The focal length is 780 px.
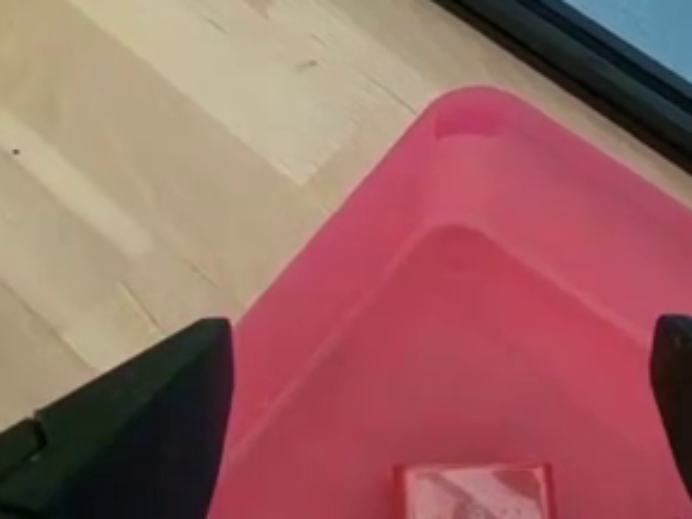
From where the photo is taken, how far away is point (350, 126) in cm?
29.6

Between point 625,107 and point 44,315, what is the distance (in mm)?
220

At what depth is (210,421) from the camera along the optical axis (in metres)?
0.097

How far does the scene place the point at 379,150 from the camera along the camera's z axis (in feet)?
0.958

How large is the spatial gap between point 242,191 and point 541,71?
12.5 centimetres

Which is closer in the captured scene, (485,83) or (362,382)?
(362,382)

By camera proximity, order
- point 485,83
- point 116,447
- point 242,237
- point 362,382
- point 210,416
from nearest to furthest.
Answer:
point 116,447 < point 210,416 < point 362,382 < point 242,237 < point 485,83

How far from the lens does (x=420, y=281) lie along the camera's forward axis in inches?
10.70

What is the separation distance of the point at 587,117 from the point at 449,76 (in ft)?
0.182

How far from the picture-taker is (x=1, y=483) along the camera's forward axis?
6.4 centimetres

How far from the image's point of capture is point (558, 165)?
0.754 ft

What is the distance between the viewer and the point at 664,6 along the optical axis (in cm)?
110.6

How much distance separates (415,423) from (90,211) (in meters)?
0.137

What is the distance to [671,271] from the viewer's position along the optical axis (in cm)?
23.3

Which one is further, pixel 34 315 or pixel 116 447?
pixel 34 315

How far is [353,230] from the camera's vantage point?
227 mm

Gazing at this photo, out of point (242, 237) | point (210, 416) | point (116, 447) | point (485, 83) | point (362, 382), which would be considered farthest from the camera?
point (485, 83)

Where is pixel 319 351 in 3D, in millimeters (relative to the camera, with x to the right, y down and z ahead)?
(-8, 30, 262)

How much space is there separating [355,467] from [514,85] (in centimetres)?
15.6

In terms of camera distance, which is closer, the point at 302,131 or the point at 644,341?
the point at 644,341

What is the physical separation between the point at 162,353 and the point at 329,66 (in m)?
0.230

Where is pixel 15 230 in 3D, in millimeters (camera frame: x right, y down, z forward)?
(-116, -11, 281)

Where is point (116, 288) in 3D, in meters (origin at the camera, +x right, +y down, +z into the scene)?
(-0.078, 0.009, 0.272)
